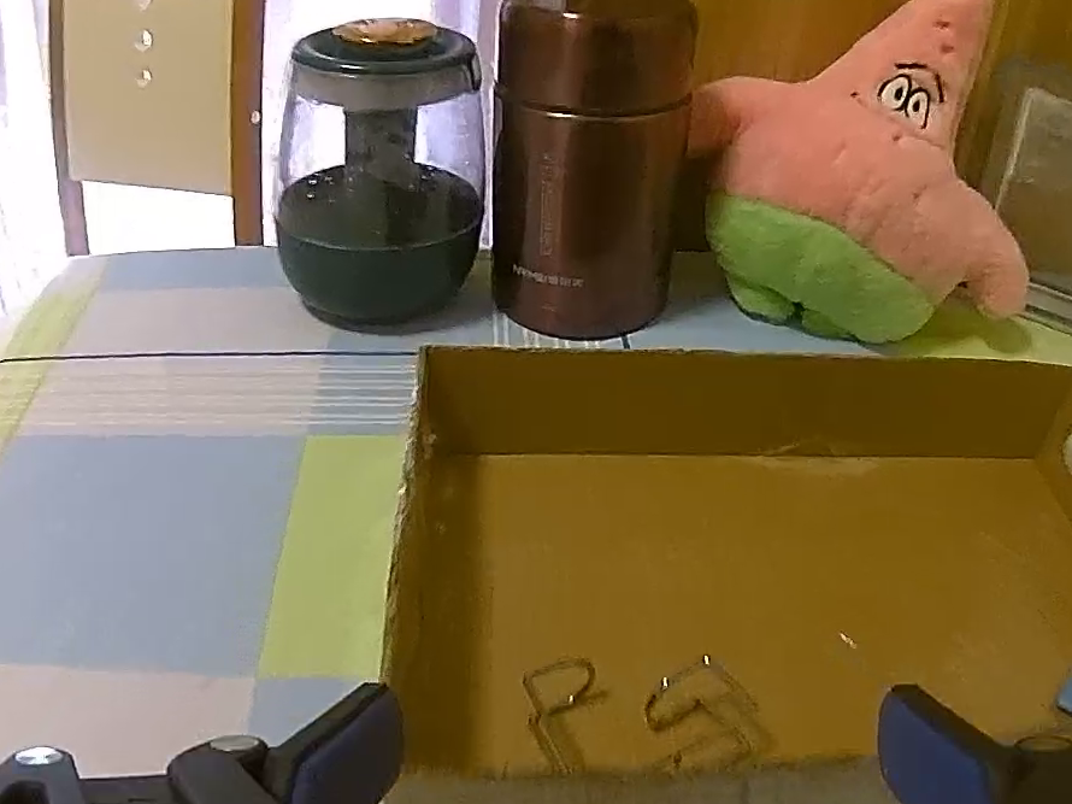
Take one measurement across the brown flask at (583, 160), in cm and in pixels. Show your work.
Physical size ~ 10.6 cm
Edges: (493, 156), (684, 165)
Size in the image = sqrt((684 - 493)**2 + (165 - 156)**2) = 191 px
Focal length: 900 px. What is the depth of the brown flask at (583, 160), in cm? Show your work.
Distance from the camera = focal length * physical size / size in the image = 900 * 10.6 / 191 = 49.9 cm
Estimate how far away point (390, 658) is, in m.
0.264
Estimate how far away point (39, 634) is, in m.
0.311
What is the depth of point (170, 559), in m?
0.355
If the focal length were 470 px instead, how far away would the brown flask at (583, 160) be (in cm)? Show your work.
Distance from the camera = focal length * physical size / size in the image = 470 * 10.6 / 191 = 26.1 cm
